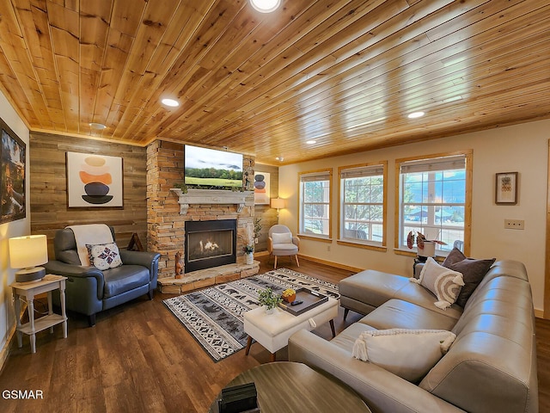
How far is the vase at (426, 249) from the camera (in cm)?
342.0
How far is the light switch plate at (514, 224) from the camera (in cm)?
308.4
